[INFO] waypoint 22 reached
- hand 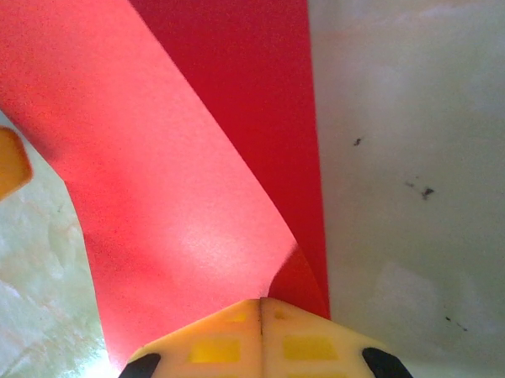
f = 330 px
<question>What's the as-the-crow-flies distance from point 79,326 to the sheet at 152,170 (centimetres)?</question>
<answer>10.7</answer>
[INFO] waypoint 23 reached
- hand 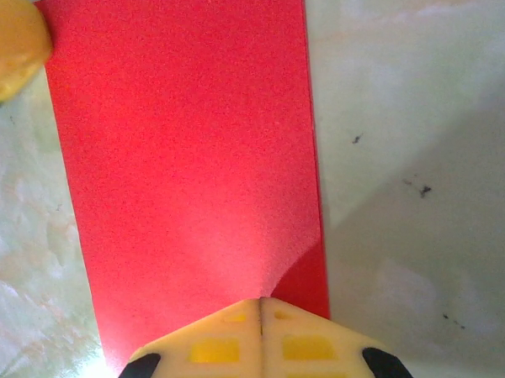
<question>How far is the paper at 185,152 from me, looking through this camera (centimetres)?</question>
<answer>9.4</answer>
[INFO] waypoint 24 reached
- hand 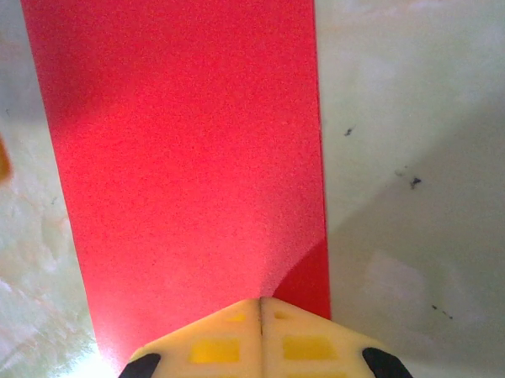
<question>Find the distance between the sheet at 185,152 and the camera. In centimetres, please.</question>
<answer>9.4</answer>
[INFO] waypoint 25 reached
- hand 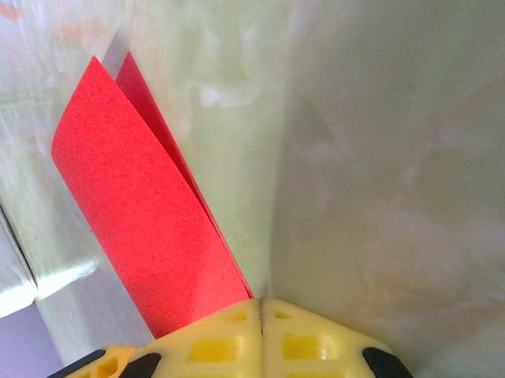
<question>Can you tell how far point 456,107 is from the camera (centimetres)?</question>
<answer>4.8</answer>
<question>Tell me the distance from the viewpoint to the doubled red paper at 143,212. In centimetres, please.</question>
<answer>12.5</answer>
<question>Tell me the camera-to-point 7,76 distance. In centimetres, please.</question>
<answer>22.2</answer>
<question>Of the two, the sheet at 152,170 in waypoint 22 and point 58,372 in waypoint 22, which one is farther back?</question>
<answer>point 58,372 in waypoint 22</answer>
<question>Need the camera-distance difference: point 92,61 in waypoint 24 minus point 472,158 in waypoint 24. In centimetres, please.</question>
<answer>4.4</answer>
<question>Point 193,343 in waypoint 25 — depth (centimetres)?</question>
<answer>7.0</answer>
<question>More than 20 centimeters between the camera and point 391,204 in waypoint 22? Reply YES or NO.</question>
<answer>NO.</answer>
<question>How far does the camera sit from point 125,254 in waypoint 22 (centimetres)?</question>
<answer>12.2</answer>
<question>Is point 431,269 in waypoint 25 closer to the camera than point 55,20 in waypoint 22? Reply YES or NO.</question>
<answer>YES.</answer>
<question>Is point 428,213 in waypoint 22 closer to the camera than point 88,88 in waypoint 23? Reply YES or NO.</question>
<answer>YES.</answer>
